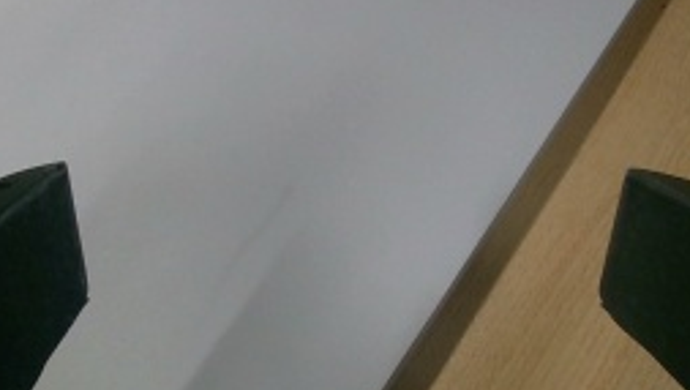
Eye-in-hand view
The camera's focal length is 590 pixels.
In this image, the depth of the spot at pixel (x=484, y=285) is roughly 0.147 meters.
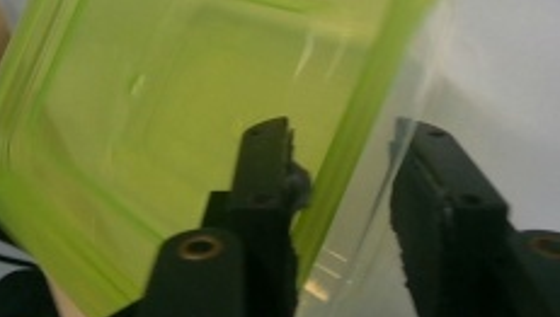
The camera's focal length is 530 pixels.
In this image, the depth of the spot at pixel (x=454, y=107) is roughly 0.146 meters.
